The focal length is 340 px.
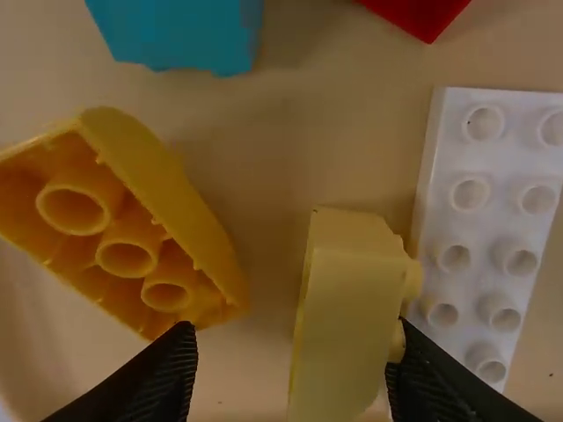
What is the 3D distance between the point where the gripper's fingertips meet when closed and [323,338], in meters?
0.020

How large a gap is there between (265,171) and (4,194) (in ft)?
0.197

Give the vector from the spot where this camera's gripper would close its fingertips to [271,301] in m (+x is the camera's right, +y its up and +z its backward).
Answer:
(-0.006, 0.007, -0.013)

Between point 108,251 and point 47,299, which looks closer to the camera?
point 108,251

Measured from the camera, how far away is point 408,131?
0.299 ft

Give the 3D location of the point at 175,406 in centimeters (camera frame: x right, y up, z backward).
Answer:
(-2.7, -4.5, -7.9)

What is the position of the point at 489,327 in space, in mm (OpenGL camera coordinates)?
(57, -32, -97)

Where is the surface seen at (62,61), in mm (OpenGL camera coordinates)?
(-60, 41, -90)

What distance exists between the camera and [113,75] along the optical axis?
9.1cm

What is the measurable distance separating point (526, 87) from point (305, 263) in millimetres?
72

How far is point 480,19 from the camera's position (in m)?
0.083

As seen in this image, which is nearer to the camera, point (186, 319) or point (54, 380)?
point (186, 319)

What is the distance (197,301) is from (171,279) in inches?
0.41

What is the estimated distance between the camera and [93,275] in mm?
83

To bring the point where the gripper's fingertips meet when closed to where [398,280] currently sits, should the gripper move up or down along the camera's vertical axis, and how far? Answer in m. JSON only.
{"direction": "up", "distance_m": 0.021}

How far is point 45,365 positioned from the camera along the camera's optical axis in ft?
0.377

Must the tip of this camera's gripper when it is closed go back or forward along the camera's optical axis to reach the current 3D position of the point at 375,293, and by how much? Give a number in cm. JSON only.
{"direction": "back", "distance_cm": 2.2}

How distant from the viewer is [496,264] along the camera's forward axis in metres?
0.092

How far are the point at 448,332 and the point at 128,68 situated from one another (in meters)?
0.115

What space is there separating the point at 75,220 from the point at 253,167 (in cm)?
4.5

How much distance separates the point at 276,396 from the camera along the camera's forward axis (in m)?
0.117

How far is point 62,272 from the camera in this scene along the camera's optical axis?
0.078m

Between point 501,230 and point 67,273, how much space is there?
10.8 cm

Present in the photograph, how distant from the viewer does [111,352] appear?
11.6cm

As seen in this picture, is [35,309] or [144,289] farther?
[35,309]
